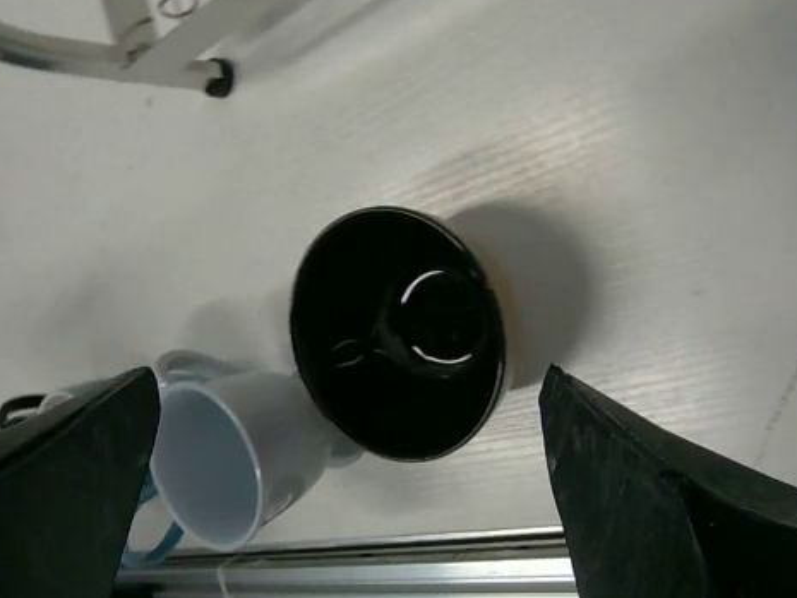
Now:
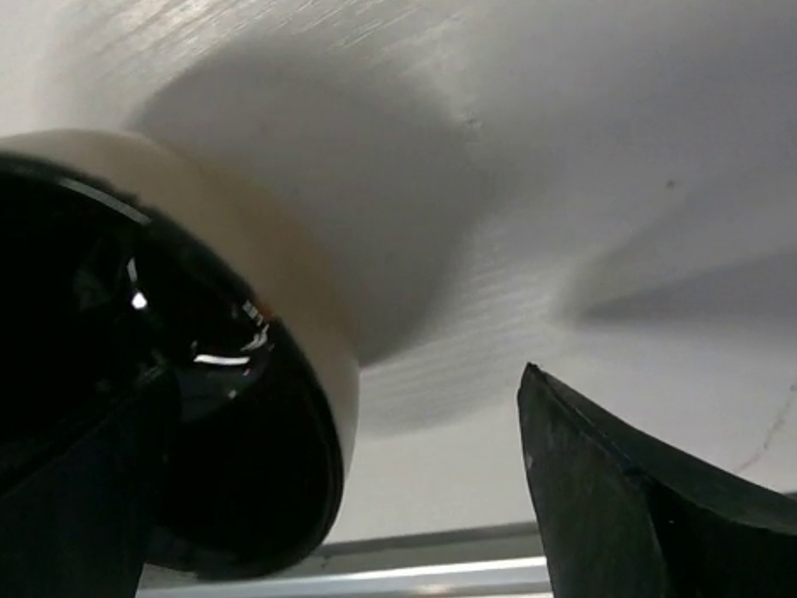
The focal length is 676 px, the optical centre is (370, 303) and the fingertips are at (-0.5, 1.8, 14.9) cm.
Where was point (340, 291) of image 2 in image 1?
[516, 332]
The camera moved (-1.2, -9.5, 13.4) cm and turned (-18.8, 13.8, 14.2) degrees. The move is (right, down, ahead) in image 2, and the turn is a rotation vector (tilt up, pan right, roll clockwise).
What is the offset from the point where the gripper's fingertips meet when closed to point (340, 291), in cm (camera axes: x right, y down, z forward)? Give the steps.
Same point in image 1: (516, 332)
Lens distortion: small
Corrected for the turn = (516, 332) rotated by (18.8, -13.8, -14.2) degrees = (329, 90)
Parallax in y = 90 - 291 = -201 px
Pixels from centre = 90 - 303 = -213 px
Depth = (focal length × move down - pixels from centre × move ahead) / parallax = (676 × (-9.5) - (-213) × 13.4) / (-201) = (-6422 - (-2854.2)) / (-201) = -3567.8 / (-201) = 17.8 cm
Right of the camera = (x - centre x) × depth / focal length = (340 - 370) × 17.8 / 676 = -0.8 cm
Down from the camera = (y - centre y) × depth / focal length = (291 - 303) × 17.8 / 676 = -0.3 cm
Offset = (right, down, depth) - fingertips = (-0.8, -0.3, 17.8) - (-0.5, 1.8, 14.9) = (-0.3, -2.1, 2.9) cm
If I closed now, would that point be between the fingertips? no
